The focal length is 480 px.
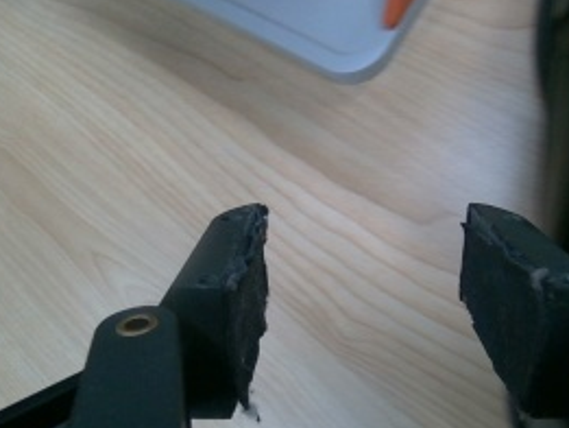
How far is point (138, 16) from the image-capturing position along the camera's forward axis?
299mm

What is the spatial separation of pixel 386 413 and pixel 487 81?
6.10 inches

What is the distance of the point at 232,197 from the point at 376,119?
3.31 inches

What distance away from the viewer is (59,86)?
315 mm

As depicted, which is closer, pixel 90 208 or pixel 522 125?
pixel 522 125

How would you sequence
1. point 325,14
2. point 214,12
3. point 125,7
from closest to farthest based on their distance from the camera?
point 325,14 → point 214,12 → point 125,7

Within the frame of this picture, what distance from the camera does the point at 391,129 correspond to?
0.732 feet

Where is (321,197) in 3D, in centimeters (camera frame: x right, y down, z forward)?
(1.9, -0.8, 23.1)

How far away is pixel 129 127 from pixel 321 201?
12.9cm

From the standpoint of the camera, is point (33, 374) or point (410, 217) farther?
point (33, 374)

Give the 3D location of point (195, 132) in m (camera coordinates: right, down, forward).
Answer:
(-0.049, -0.045, 0.267)

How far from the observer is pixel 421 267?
207 millimetres

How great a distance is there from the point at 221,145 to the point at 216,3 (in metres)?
0.079

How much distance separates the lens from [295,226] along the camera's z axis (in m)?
0.234

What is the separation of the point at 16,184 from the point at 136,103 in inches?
3.87

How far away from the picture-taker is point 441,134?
0.213 meters

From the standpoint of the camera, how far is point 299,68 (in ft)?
0.814

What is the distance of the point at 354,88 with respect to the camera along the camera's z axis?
23.4 centimetres

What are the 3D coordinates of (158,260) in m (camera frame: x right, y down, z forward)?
(-0.068, 0.025, 0.263)

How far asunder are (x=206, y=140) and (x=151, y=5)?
100 millimetres

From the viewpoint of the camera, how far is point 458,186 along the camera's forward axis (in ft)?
0.677

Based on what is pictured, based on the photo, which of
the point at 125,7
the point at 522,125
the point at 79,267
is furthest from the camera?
the point at 125,7

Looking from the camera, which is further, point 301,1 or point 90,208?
point 90,208
